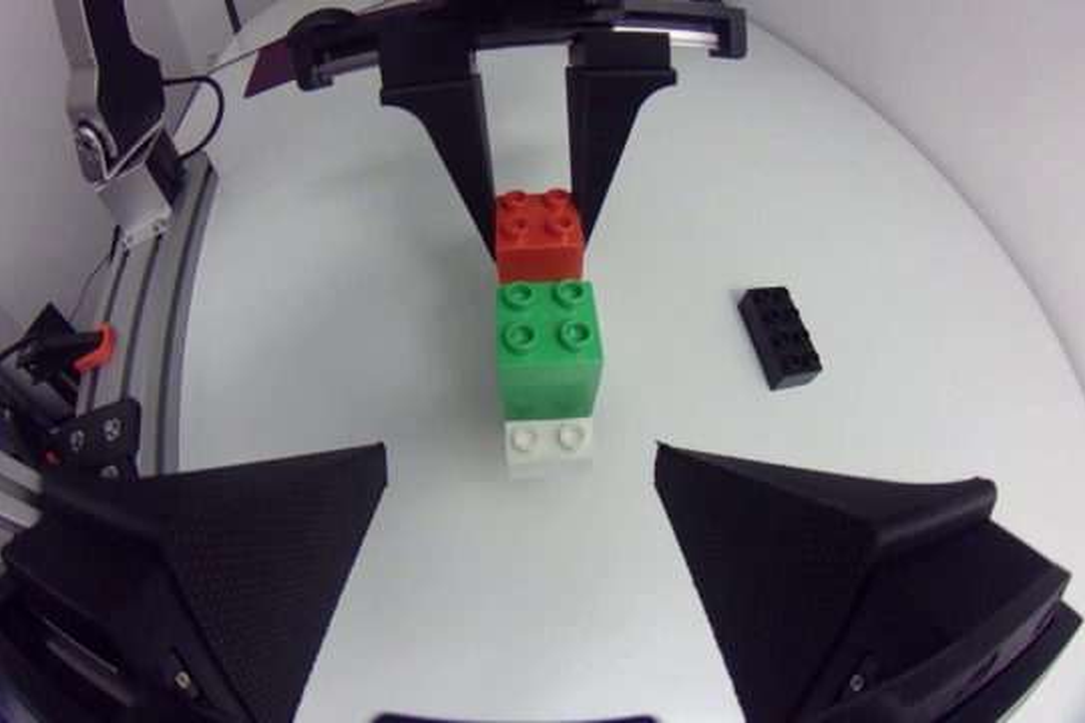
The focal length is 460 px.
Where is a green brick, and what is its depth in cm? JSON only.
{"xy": [547, 318], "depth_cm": 14.1}
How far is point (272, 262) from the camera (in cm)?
30.2
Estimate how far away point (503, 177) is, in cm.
34.6
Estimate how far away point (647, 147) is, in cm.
37.1
